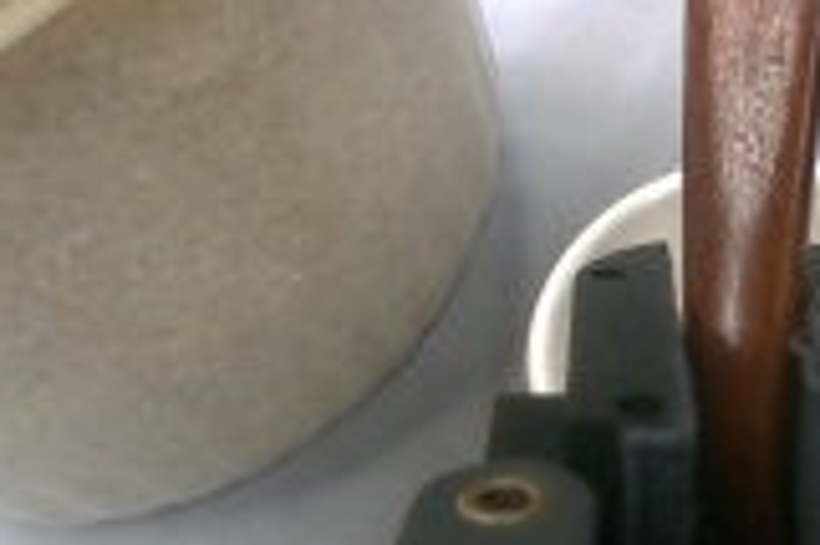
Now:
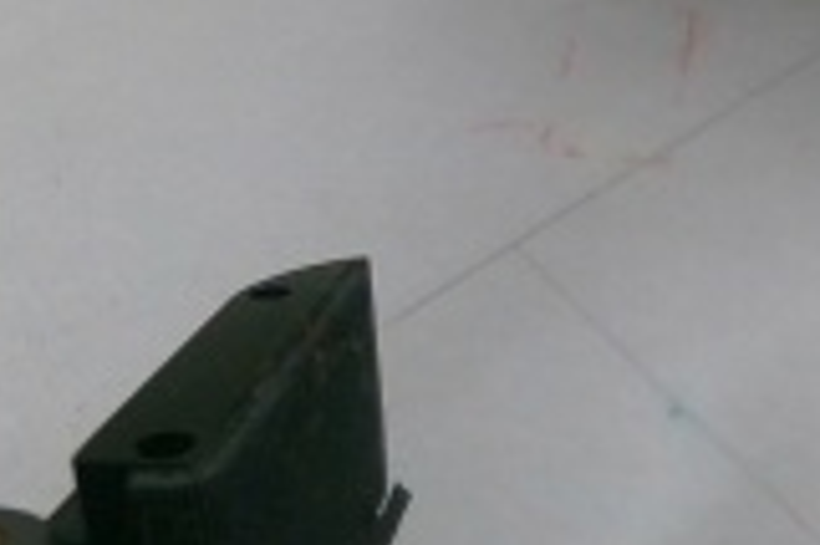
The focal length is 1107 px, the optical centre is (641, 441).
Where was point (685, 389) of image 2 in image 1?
out of view
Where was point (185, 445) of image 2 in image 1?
on the gripper
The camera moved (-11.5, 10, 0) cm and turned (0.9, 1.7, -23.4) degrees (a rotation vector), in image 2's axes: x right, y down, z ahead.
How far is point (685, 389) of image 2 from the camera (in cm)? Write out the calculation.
In image 1: out of view, so can't triangulate
Depth by eye: about 17.5 cm
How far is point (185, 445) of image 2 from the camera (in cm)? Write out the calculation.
In image 1: it moves with the camera, so can't triangulate
Depth by eye: about 8.0 cm
